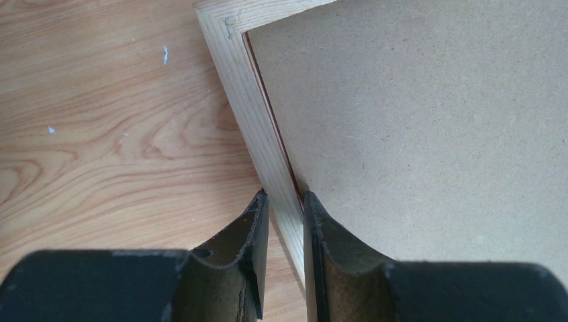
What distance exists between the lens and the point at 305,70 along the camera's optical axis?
131mm

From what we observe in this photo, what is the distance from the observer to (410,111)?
5.64 inches

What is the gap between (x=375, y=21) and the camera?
12.5 centimetres

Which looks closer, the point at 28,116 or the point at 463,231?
the point at 28,116

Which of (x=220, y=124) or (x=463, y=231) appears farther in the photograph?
(x=463, y=231)

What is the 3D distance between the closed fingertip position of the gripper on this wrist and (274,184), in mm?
10

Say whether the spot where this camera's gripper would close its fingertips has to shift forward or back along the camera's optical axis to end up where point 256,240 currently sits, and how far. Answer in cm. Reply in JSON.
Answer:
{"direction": "back", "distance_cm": 5.5}

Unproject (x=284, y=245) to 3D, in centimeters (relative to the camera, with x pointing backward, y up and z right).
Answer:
(-17.8, -5.1, -0.3)

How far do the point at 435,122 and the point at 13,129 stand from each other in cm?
20.0

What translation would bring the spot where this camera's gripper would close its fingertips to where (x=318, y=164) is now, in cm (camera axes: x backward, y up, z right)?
(-0.2, 1.7, 1.7)

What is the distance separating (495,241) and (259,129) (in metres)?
0.172

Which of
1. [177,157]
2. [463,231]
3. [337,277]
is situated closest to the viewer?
[337,277]

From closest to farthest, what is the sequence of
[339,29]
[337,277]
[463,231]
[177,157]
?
[337,277] < [339,29] < [177,157] < [463,231]

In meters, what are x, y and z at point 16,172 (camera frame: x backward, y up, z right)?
(-0.138, -0.004, -0.132)

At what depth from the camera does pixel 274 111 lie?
0.454ft

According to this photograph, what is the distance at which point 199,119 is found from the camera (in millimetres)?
138

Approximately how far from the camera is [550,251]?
0.650ft

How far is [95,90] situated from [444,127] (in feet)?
0.550

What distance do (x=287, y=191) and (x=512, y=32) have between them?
0.130m

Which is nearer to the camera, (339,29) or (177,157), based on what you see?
(339,29)

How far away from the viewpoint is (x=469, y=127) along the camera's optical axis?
0.150m

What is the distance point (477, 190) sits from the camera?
168 millimetres

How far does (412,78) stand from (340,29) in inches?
1.64

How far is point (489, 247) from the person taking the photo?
190 millimetres

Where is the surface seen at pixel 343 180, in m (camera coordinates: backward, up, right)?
(-0.157, -0.009, 0.030)

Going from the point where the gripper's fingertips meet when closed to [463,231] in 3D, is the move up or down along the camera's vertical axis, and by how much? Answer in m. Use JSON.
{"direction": "down", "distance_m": 0.025}

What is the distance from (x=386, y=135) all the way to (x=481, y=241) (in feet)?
0.347
